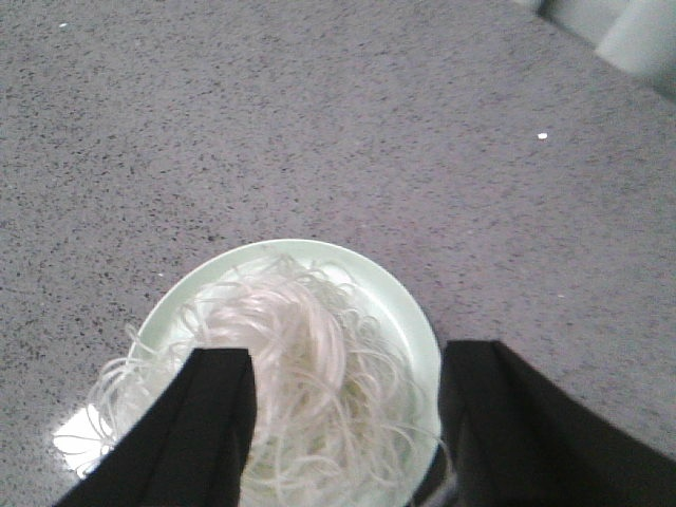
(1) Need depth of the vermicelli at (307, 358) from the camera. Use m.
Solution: The vermicelli at (307, 358) sits about 0.250 m away.
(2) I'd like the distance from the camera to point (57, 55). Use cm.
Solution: I'd say 42.2 cm.
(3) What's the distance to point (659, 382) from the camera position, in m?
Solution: 0.322 m, roughly.
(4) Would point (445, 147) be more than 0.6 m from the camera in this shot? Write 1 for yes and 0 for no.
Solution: 0
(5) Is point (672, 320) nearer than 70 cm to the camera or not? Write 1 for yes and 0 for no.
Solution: 1
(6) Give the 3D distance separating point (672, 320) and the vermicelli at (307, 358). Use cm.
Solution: approx 24.9 cm
